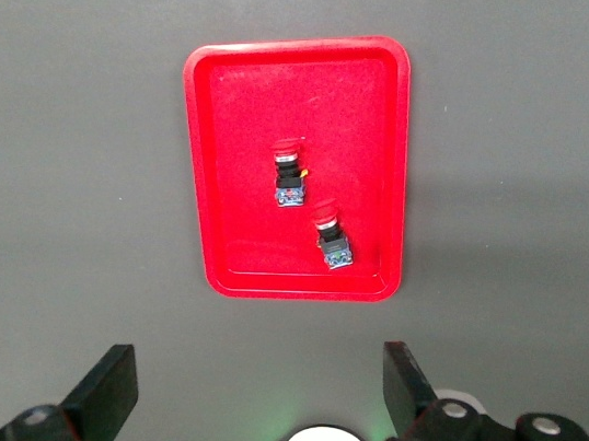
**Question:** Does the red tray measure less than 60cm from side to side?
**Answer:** yep

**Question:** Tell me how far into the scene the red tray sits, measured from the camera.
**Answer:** 51.8cm

